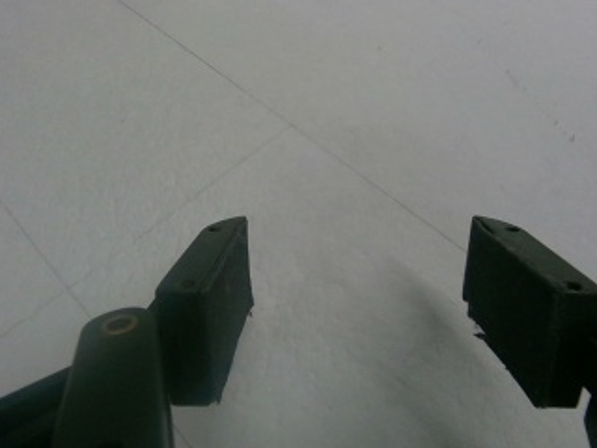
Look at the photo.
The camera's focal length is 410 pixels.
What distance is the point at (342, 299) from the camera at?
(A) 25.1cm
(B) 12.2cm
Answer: B
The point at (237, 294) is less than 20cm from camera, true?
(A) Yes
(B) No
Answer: A
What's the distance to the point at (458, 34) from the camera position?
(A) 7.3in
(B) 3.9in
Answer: A
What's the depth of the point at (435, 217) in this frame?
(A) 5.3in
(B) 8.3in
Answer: A
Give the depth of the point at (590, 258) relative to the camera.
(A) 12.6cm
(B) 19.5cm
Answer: A
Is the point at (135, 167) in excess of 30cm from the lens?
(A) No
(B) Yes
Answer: A
